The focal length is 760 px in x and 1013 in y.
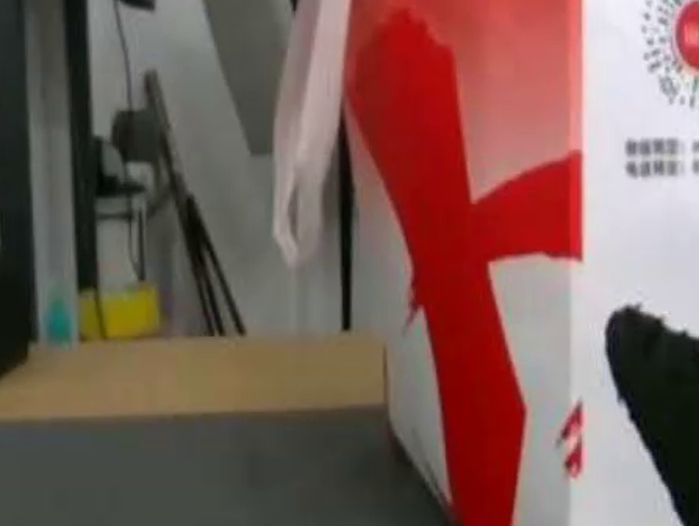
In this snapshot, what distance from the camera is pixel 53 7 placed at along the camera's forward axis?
43.94 inches

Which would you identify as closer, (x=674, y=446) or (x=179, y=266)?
(x=674, y=446)

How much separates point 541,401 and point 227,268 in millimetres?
2664

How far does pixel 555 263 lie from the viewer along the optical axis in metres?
0.308

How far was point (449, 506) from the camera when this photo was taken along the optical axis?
38.0 centimetres

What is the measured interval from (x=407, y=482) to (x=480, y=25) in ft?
0.803

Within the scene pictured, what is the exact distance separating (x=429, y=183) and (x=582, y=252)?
7.4 centimetres

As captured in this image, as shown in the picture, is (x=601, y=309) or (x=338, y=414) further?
(x=338, y=414)

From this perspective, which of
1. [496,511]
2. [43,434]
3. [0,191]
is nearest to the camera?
[496,511]

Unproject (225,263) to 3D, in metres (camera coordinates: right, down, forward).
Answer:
(-0.477, 0.005, 2.919)

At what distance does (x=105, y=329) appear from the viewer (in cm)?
102.6

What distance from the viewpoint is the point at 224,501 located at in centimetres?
46.3

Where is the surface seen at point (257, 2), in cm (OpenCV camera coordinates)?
(-22.4, -46.3, 184.3)

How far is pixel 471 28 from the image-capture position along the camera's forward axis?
332 millimetres

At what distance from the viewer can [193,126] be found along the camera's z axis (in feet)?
9.349

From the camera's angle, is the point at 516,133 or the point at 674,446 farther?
the point at 516,133

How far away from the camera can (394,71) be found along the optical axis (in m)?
0.365

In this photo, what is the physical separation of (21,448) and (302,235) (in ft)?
0.911

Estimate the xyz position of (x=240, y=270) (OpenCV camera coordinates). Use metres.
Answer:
(-0.424, 0.023, 2.930)

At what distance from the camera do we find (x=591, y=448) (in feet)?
1.002

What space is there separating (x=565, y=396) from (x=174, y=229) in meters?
2.518

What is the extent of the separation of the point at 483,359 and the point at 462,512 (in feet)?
0.201

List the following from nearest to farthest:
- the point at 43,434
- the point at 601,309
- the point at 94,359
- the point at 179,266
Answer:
the point at 601,309
the point at 43,434
the point at 94,359
the point at 179,266
